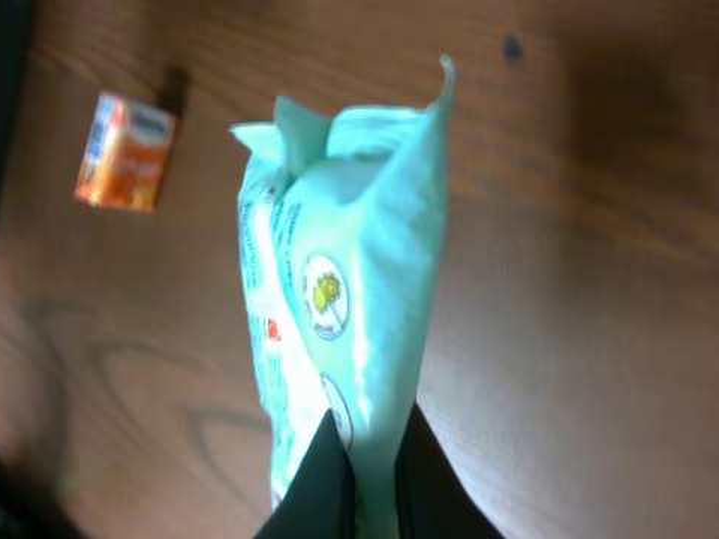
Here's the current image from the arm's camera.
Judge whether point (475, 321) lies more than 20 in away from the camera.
No

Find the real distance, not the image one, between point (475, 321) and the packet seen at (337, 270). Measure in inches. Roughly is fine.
8 in

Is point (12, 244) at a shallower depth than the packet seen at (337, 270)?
No

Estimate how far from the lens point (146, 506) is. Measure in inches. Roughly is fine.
15 in

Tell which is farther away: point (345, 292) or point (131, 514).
Point (131, 514)

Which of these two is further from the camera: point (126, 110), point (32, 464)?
Point (32, 464)

